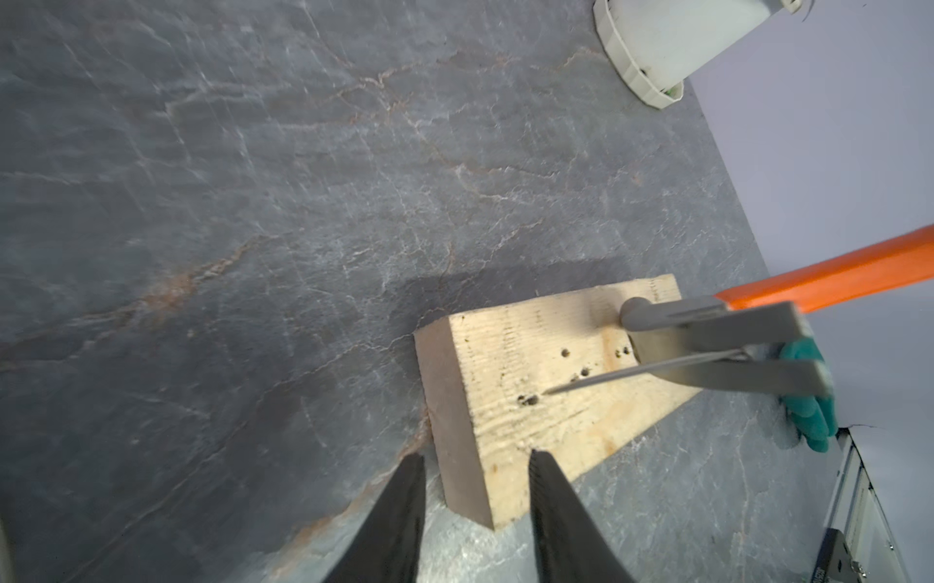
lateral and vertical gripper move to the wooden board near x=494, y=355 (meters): right 0.010 and up 0.000
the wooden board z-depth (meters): 0.141
